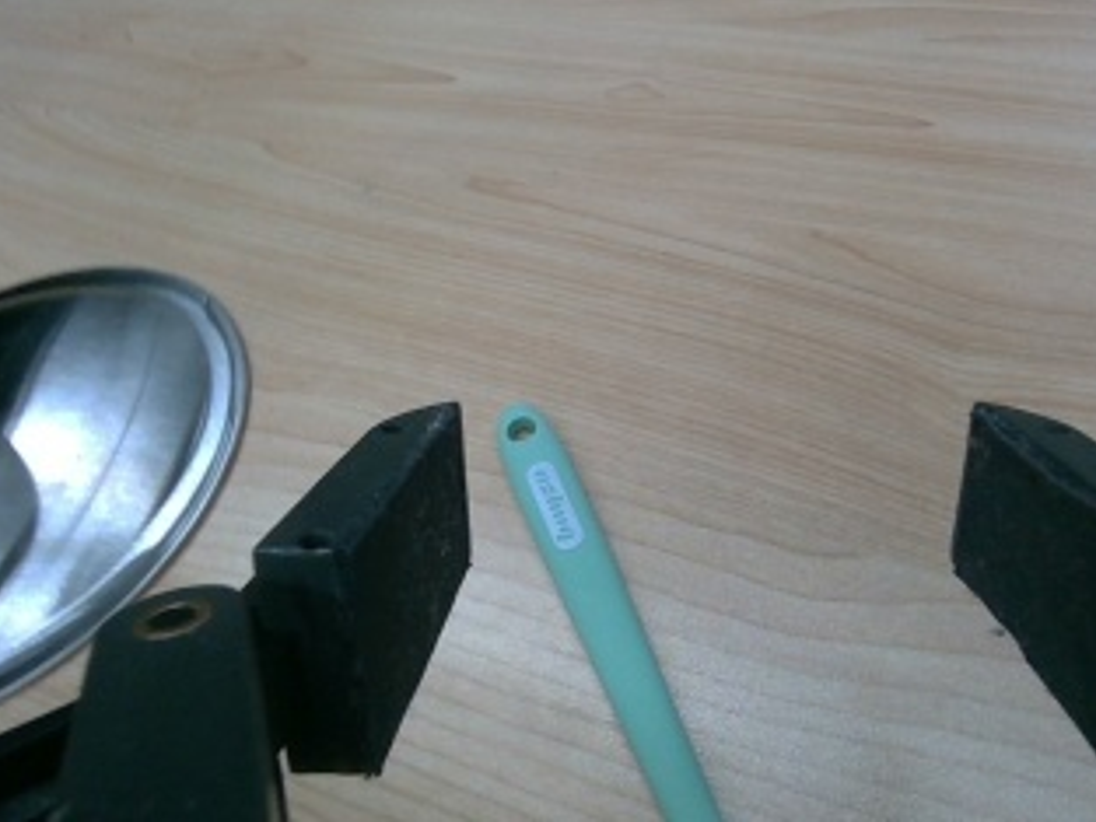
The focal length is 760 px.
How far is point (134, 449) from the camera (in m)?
0.21
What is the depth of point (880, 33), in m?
0.28
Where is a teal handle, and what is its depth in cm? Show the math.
Position in the image: (555, 505)
Endpoints: (578, 629), (633, 605)
Span in the image = √((633 - 578)² + (629 - 605)²) = 60 px
Actual span ≈ 1.3 cm
Depth = focal length · actual span / span in the image = 760 · 1.3 / 60 = 16.5 cm
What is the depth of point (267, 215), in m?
0.26
